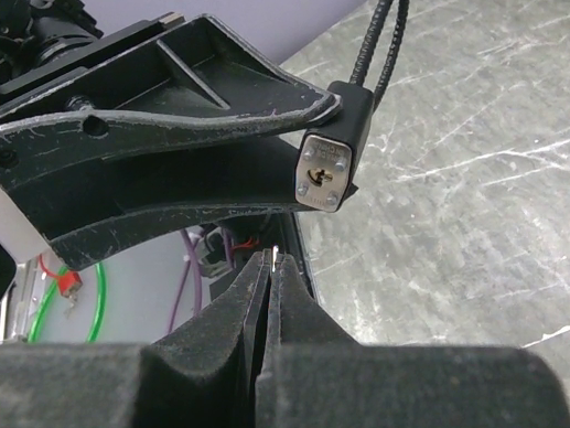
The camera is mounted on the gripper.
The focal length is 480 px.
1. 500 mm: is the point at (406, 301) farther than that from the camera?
no
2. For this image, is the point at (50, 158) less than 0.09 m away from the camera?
no
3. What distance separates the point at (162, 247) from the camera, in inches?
26.4 in
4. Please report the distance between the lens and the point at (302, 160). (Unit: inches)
6.1 in
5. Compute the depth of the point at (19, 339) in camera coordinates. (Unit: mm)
802 mm
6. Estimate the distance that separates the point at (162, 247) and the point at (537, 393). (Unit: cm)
66.8 cm
